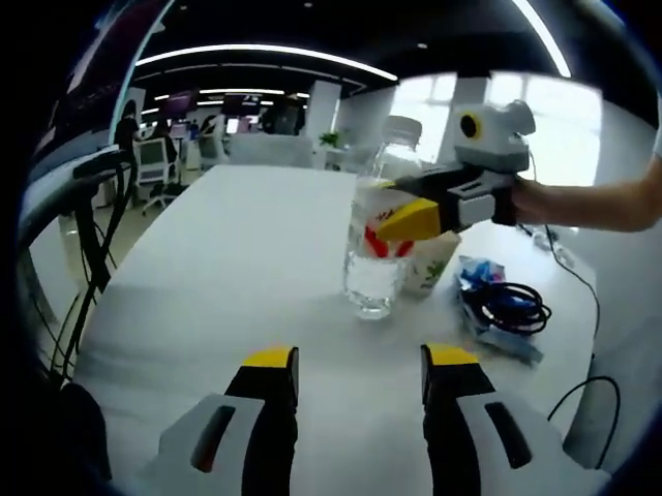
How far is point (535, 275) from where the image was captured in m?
0.423

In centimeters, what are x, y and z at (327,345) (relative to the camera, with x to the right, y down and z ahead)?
(-2.1, 7.6, 17.3)

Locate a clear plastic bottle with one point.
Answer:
[374,243]

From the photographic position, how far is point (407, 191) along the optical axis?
6.02 inches

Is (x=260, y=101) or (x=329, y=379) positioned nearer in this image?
(x=329, y=379)

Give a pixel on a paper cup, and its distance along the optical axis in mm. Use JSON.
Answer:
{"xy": [432, 267], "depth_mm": 235}

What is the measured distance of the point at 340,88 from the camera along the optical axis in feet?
14.298

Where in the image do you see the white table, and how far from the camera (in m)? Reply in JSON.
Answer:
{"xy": [228, 248], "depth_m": 0.265}

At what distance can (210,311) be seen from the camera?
16.9 centimetres

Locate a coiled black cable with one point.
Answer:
(512, 308)

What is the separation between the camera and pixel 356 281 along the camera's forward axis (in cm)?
19.5

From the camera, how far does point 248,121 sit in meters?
2.491

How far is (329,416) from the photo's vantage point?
0.117m

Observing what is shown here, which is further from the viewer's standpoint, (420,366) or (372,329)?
(372,329)

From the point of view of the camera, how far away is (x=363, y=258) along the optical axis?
182 millimetres

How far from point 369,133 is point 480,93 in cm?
269.0

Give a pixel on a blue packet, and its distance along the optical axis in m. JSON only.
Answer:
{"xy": [478, 277], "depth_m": 0.277}

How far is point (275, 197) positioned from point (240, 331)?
15.44 inches

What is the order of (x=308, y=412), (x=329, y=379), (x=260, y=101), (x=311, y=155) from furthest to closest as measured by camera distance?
1. (x=260, y=101)
2. (x=311, y=155)
3. (x=329, y=379)
4. (x=308, y=412)

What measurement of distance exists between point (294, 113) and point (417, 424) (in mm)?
2654

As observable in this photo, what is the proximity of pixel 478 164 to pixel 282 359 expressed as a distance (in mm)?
225

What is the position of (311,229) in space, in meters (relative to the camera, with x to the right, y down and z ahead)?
(-0.069, -0.043, 0.368)
